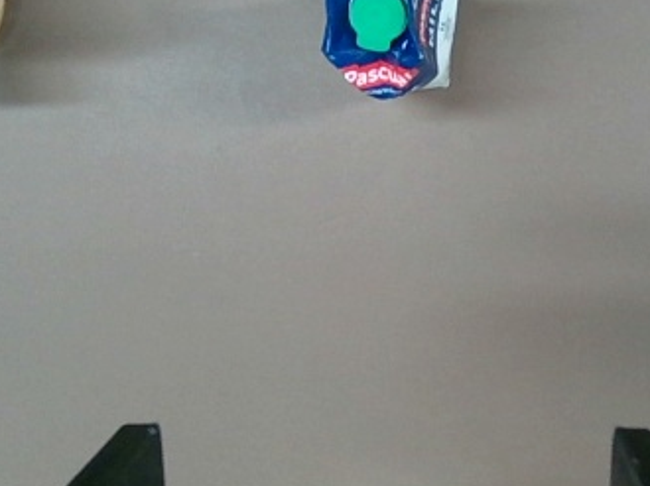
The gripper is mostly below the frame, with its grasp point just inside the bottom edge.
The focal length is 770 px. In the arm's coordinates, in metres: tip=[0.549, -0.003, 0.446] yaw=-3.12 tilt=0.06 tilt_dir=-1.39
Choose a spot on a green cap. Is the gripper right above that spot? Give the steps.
Green cap: pixel (379, 4)
Spot straight below the gripper: (429, 249)
Error right in the image ≈ -0.020 m
Error up in the image ≈ 0.154 m
Image right, in the arm's axes = (cos(yaw), sin(yaw)) = (cos(-3.12), sin(-3.12)) = (-1.000, -0.022)
Image up, in the arm's axes = (-sin(yaw), cos(yaw)) = (0.022, -1.000)
Move = error right × image right + error up × image up = -0.020 × (-1.000, -0.022) + 0.154 × (0.022, -1.000) = (0.023, -0.154) m
Target = tip + move = (0.549, -0.003) + (0.023, -0.154) = (0.572, -0.157) m
Distance to move = √(0.023² + (-0.154)²) = 0.156 m
Lined up (within 0.02 m)? 0.156 ≥ 0.02, so no
